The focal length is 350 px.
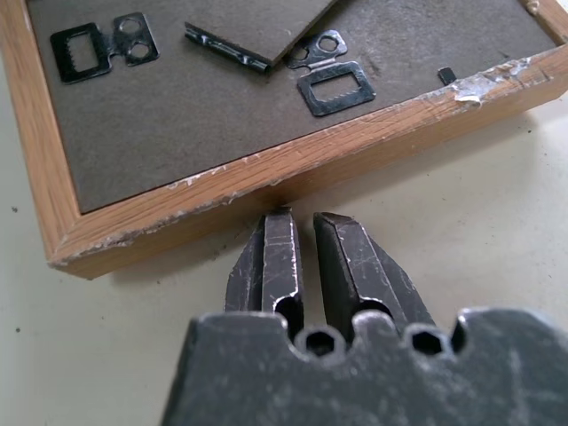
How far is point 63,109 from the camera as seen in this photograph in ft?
0.308

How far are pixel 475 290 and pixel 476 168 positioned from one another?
4.5cm

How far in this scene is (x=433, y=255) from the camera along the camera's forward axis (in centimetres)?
11.1

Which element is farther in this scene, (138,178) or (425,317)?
(138,178)

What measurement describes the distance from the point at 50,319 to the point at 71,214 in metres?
0.039

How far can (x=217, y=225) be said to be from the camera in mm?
102

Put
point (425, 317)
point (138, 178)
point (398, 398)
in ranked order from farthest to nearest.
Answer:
point (138, 178)
point (425, 317)
point (398, 398)

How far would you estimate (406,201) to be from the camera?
4.64 inches

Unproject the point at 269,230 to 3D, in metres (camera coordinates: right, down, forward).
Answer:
(-0.003, 0.004, 0.090)

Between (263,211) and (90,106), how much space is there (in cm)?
5.6

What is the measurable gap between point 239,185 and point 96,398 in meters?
0.070

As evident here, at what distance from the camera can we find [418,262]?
4.33 inches

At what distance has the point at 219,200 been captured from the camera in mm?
86

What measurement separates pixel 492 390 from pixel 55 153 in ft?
0.334

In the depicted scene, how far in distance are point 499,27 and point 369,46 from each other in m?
0.045

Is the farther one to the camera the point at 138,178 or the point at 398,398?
the point at 138,178

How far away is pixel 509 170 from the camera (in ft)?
0.409

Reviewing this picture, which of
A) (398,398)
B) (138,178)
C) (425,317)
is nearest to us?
(398,398)

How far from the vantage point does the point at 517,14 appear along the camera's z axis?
11.6 cm

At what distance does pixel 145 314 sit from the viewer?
103mm

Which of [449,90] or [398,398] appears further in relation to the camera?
[449,90]

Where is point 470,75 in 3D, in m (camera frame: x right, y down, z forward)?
(0.058, -0.042, 0.105)

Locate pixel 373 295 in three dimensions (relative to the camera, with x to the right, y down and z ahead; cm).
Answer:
(1.8, 1.5, 6.6)
